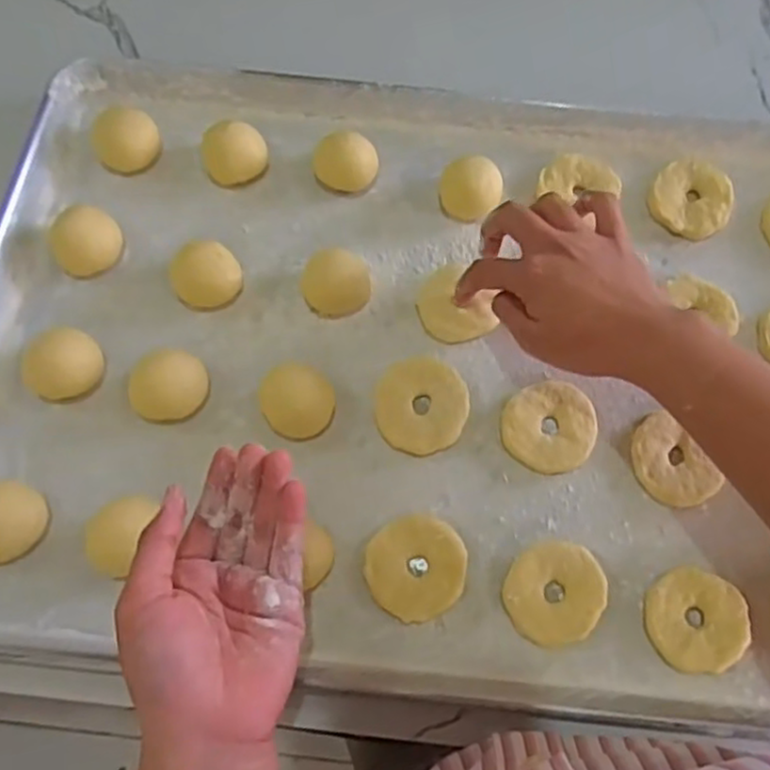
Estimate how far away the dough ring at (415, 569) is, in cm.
41.8
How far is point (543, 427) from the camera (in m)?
0.45
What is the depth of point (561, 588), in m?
0.41
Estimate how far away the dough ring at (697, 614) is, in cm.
41.6
